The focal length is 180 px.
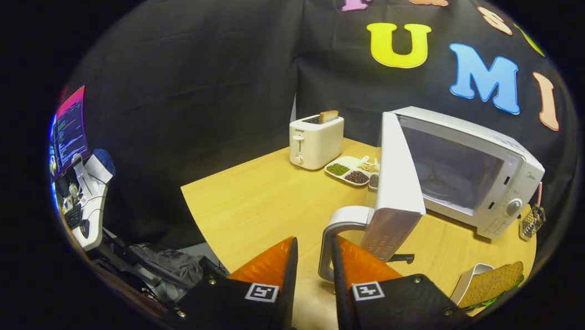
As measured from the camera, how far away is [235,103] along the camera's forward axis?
0.890m

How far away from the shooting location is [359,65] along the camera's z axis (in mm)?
744

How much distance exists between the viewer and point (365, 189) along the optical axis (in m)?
0.489

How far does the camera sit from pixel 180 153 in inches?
32.00

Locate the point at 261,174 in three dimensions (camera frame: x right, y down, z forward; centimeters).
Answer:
(-10.3, 3.7, 59.2)

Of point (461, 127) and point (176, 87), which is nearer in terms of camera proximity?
point (461, 127)

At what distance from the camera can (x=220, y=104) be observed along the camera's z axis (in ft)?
2.771

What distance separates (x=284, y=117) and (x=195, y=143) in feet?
1.888

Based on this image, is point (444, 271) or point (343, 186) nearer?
point (444, 271)

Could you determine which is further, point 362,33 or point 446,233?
point 362,33

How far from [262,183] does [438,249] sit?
20.08 inches

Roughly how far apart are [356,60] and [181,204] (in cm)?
132.1

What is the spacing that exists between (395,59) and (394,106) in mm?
269

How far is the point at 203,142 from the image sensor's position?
87.7 centimetres

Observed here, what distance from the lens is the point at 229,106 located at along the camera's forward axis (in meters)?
0.880

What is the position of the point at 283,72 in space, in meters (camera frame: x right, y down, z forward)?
(-0.074, -0.628, 0.956)

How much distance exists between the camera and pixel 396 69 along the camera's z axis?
616 millimetres
